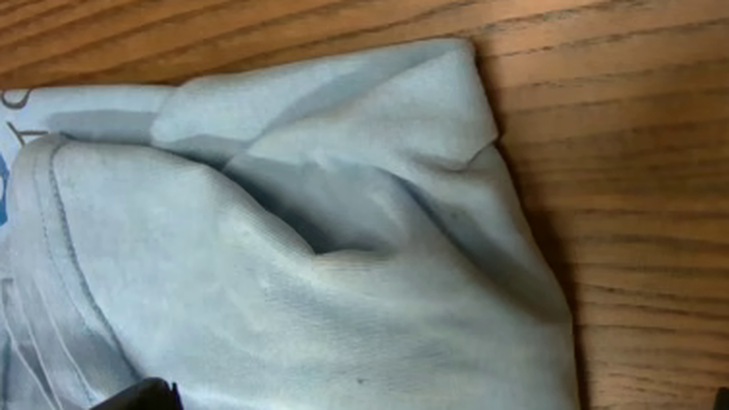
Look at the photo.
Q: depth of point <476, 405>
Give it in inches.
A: The depth is 7.6 inches.
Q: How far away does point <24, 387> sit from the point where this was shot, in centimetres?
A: Close to 26.3 centimetres.
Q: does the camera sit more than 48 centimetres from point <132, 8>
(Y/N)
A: N.
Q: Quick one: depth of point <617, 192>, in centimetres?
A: Maybe 18.0 centimetres.
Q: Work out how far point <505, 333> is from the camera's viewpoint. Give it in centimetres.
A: 18.6 centimetres, roughly.
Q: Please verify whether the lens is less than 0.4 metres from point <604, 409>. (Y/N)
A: Y.
